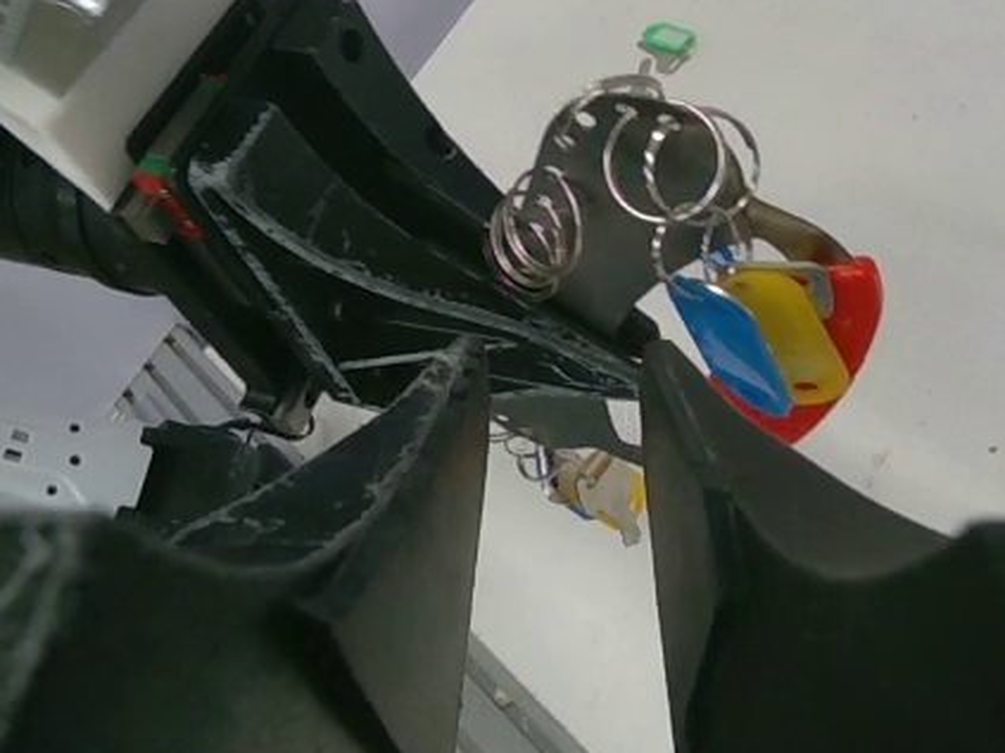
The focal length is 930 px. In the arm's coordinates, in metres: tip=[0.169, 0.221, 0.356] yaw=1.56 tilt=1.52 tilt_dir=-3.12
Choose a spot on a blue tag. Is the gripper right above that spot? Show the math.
Blue tag: pixel (730, 340)
Spot straight below the gripper: (970, 705)
Offset right in the picture ≈ 0.013 m, ignoring height (the point only appears left of the landing spot because of the viewpoint)
Offset up in the picture ≈ 0.023 m
Picture right, in the arm's axes = (cos(yaw), sin(yaw)) = (cos(1.56), sin(1.56)) = (0.011, 1.000)
Picture up, in the arm's axes = (-sin(yaw), cos(yaw)) = (-1.000, 0.011)
Move = offset right × picture right + offset up × picture up = 0.013 × (0.011, 1.000) + 0.023 × (-1.000, 0.011) = (-0.023, 0.013) m
New position = tip + move = (0.169, 0.221) + (-0.023, 0.013) = (0.146, 0.234) m
Length of the move = √((-0.023)² + 0.013²) = 0.026 m
Lined up (within 0.02 m)? 0.026 ≥ 0.02, so no
